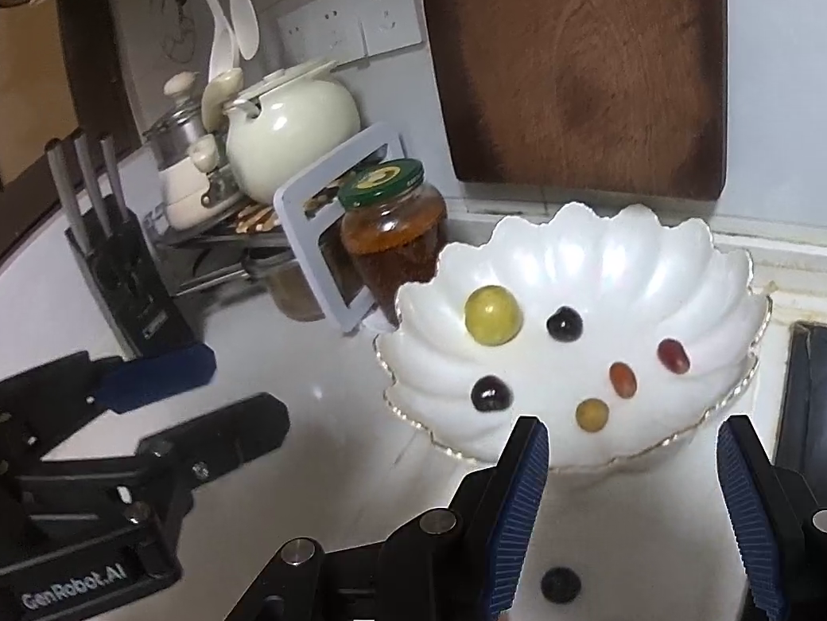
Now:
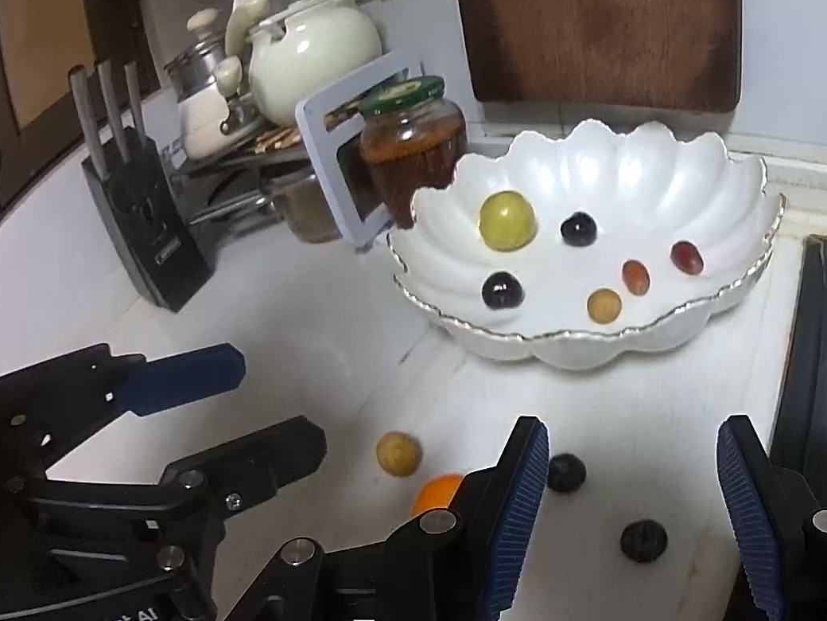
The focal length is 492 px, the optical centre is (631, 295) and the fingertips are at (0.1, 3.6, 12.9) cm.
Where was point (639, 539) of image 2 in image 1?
out of view
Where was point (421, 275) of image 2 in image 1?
[409, 382]
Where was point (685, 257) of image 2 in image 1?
[672, 356]
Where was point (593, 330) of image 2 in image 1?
[582, 441]
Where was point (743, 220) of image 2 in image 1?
[728, 316]
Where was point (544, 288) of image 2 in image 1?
[532, 391]
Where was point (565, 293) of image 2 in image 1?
[553, 396]
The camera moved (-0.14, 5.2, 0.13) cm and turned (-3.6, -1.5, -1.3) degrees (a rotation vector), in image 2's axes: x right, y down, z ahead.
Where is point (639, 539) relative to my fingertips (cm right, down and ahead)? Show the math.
Match in image 1: out of view, so can't triangulate
Depth by eye ~ 21.1 cm
Right of the camera ~ 0.4 cm
Down from the camera ~ 11.5 cm
From the fingertips = (right, down, depth) - fingertips = (0.4, 11.5, 21.1) - (0.1, 3.6, 12.9) = (0.3, 7.9, 8.2) cm
Would the fingertips close on that exact spot? no
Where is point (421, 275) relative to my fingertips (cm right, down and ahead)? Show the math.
Match in image 1: (409, 382)
Lens distortion: too large to triangulate
Depth by eye ~ 32.3 cm
Right of the camera ~ -14.8 cm
Down from the camera ~ -1.4 cm
From the fingertips = (right, down, depth) - fingertips = (-14.8, -1.4, 32.3) - (0.1, 3.6, 12.9) = (-14.9, -5.0, 19.4) cm
Would the fingertips close on that exact spot? no
